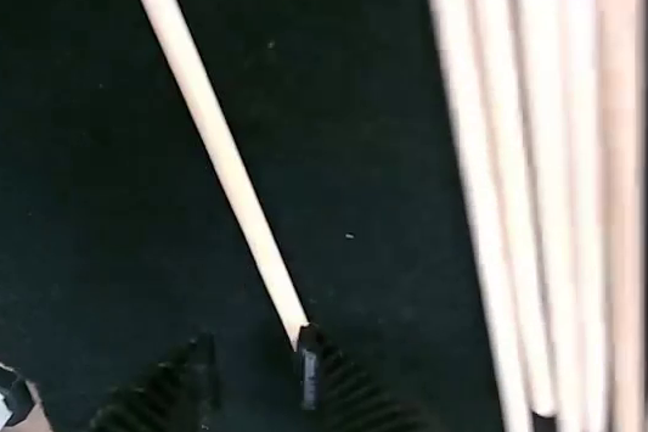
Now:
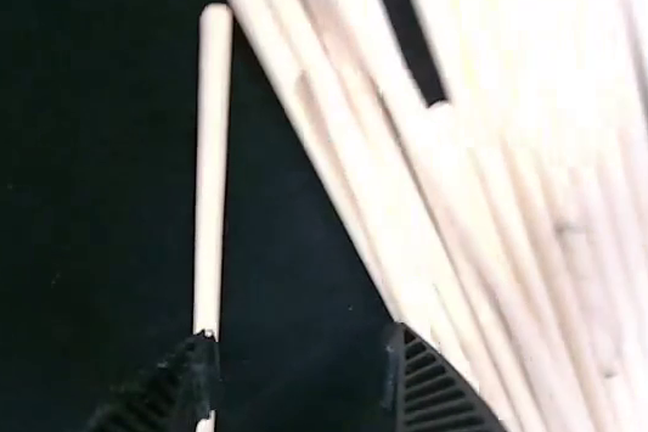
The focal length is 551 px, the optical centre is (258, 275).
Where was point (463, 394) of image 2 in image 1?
on the gripper
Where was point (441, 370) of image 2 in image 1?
on the gripper
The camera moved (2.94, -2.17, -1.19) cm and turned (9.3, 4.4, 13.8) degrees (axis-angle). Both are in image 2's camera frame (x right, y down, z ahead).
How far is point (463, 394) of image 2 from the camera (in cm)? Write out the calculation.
Match in image 1: it moves with the camera, so can't triangulate
Depth ≈ 10.1 cm
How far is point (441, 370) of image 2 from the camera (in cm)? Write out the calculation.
Match in image 1: it moves with the camera, so can't triangulate
Depth ≈ 10.9 cm
